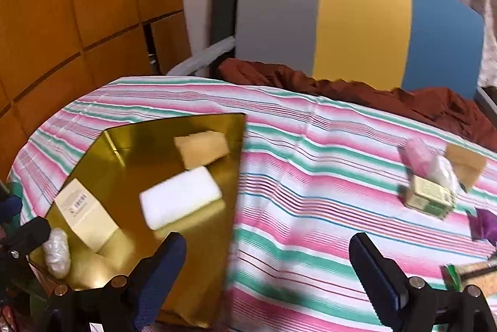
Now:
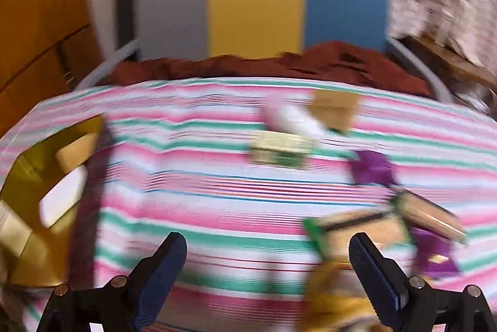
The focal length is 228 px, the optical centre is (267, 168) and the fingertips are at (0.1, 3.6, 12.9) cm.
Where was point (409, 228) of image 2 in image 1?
out of view
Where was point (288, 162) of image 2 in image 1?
[433, 210]
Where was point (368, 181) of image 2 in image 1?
[482, 237]
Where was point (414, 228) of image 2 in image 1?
out of view
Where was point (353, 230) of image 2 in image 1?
[477, 279]
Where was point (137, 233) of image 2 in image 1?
[294, 262]
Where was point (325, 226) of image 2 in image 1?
[462, 274]
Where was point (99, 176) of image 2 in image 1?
[237, 183]
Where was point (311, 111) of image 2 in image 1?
[451, 165]
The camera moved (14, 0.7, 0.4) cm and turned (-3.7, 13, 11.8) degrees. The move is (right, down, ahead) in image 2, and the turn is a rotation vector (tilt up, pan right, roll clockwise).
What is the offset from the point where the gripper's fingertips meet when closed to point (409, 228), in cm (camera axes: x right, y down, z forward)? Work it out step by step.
In image 1: out of view, so can't triangulate
Depth by eye ≈ 21.3 cm
Right of the camera ≈ 15.9 cm
Down from the camera ≈ 6.6 cm
From the fingertips = (right, down, depth) - fingertips = (15.9, 6.6, 21.3) - (0.1, 3.6, 12.9) = (15.8, 3.0, 8.4) cm
Between the fingers? no
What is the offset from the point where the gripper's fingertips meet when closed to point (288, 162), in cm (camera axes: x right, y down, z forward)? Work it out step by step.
In image 1: (433, 210)
Lens distortion: too large to triangulate
Depth by eye ≈ 28.2 cm
Right of the camera = (x - centre x) × depth / focal length = (288 - 267) × 28.2 / 228 = 2.6 cm
Down from the camera = (y - centre y) × depth / focal length = (162 - 168) × 28.2 / 228 = -0.7 cm
From the fingertips = (right, down, depth) - fingertips = (2.6, -0.7, 28.2) - (0.1, 3.6, 12.9) = (2.5, -4.3, 15.3) cm
Between the fingers? no
